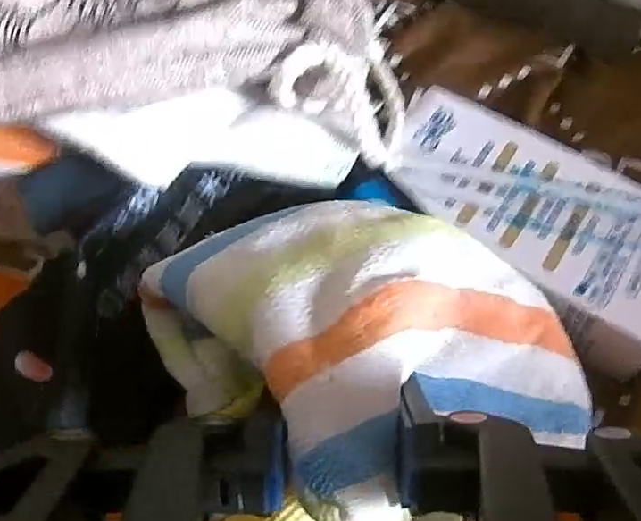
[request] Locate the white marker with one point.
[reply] I'd need a view that shows the white marker, and this one doesn't.
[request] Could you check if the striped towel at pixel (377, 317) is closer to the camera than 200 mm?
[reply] Yes
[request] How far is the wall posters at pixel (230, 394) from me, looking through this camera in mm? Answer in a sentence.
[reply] I'd need a view that shows the wall posters, and this one doesn't.
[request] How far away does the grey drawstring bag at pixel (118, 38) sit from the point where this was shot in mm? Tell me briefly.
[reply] Close to 167 mm.
